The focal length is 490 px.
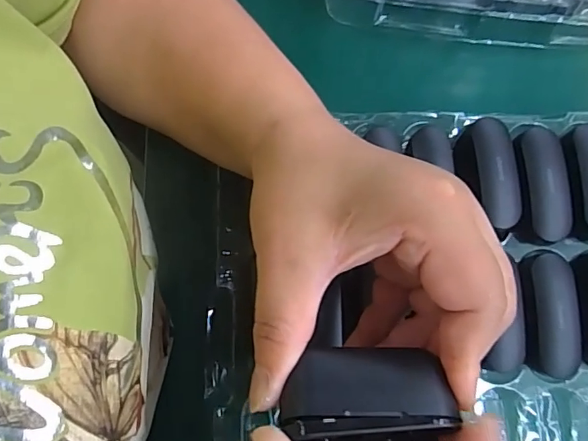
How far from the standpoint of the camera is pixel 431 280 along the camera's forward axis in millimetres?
175

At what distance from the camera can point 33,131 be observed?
7.29 inches

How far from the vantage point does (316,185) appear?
7.52 inches

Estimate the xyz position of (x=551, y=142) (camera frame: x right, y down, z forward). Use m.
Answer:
(0.146, -0.044, 0.286)

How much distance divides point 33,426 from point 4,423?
0.033ft

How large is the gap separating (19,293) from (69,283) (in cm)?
2.0

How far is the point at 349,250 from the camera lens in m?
0.184

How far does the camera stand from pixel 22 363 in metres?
0.190

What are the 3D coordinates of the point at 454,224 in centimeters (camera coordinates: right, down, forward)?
(5.5, 0.1, 17.2)

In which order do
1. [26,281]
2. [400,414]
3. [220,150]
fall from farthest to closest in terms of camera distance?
[220,150], [26,281], [400,414]

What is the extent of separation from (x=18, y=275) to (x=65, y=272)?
0.018 metres

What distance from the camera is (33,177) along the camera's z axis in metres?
0.189

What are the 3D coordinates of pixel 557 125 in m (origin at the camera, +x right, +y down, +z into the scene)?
(0.158, -0.057, 0.302)

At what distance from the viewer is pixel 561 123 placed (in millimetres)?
302

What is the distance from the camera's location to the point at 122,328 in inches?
8.70

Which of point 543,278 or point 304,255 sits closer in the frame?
point 304,255

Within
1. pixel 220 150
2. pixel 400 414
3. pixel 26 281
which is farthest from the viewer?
pixel 220 150

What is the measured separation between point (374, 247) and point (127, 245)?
116 mm

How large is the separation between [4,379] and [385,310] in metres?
0.159

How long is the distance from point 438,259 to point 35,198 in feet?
0.522

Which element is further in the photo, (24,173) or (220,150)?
(220,150)

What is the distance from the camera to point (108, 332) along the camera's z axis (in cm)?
21.7

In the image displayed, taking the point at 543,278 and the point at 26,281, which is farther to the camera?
the point at 543,278
